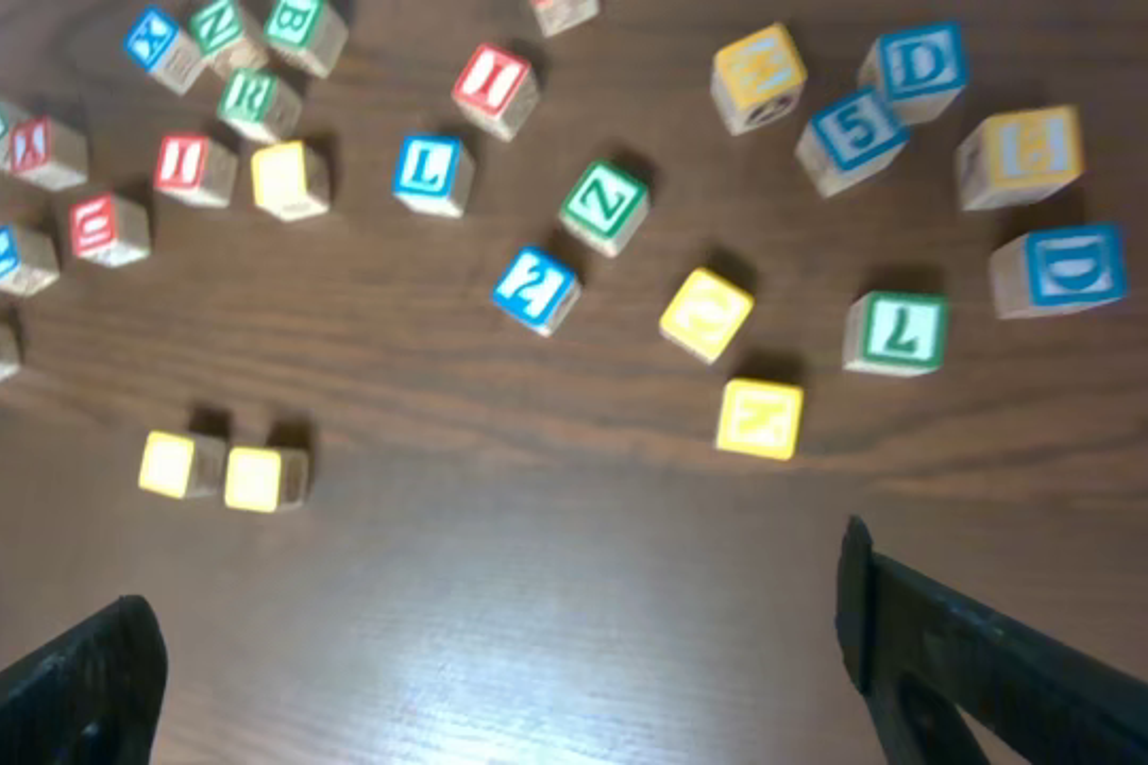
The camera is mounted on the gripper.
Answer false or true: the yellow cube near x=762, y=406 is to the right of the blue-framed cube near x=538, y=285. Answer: true
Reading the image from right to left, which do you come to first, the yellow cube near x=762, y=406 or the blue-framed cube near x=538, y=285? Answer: the yellow cube
